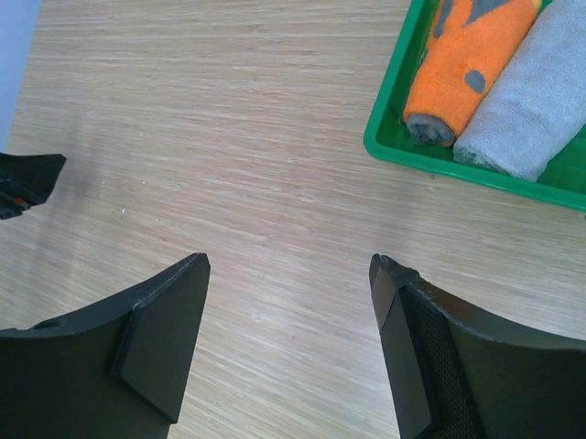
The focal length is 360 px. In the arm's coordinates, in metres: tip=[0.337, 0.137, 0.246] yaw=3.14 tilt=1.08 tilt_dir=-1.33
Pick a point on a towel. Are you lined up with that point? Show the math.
Towel: at (477, 34)
Spot straight below the gripper: (385, 271)
Offset right in the image ≈ 0.092 m
Offset up in the image ≈ 0.186 m
Image right, in the arm's axes = (cos(yaw), sin(yaw)) = (cos(3.14), sin(3.14)) = (-1.000, 0.002)
Image up, in the arm's axes = (-sin(yaw), cos(yaw)) = (-0.002, -1.000)
Move = offset right · image right + offset up · image up = 0.092 · (-1.000, 0.002) + 0.186 · (-0.002, -1.000) = (-0.092, -0.186) m
New position = tip + move = (0.337, 0.137) + (-0.092, -0.186) = (0.245, -0.049) m
Distance to move = √((-0.092)² + (-0.186)²) = 0.208 m
Lined up (within 0.02 m)? 0.208 ≥ 0.02, so no
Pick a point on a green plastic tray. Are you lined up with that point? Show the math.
Green plastic tray: at (385, 121)
Spot straight below the gripper: (385, 271)
Offset right in the image ≈ 0.015 m
Offset up in the image ≈ 0.132 m
Image right, in the arm's axes = (cos(yaw), sin(yaw)) = (cos(3.14), sin(3.14)) = (-1.000, 0.002)
Image up, in the arm's axes = (-sin(yaw), cos(yaw)) = (-0.002, -1.000)
Move = offset right · image right + offset up · image up = 0.015 · (-1.000, 0.002) + 0.132 · (-0.002, -1.000) = (-0.015, -0.132) m
New position = tip + move = (0.337, 0.137) + (-0.015, -0.132) = (0.322, 0.005) m
Distance to move = √((-0.015)² + (-0.132)²) = 0.133 m
Lined up (within 0.02 m)? 0.133 ≥ 0.02, so no
